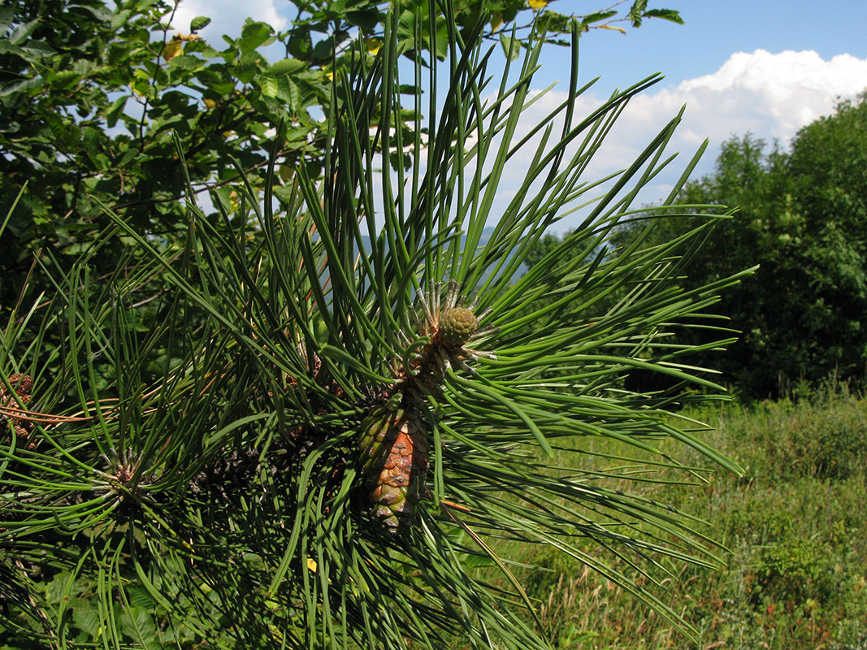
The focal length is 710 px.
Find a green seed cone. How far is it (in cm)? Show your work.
Location: (393, 464)
Endpoints: (392, 411), (396, 532)
Size in pixels = sqrt((396 - 392)^2 + (532 - 411)^2) = 121 px
Real size ≈ 5.6 cm
Depth = focal length * real size / size in pixels = 710 * 5.6 / 121 = 32.9 cm
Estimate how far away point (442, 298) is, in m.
0.355
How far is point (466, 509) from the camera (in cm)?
39.0
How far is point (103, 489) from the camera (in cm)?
36.2
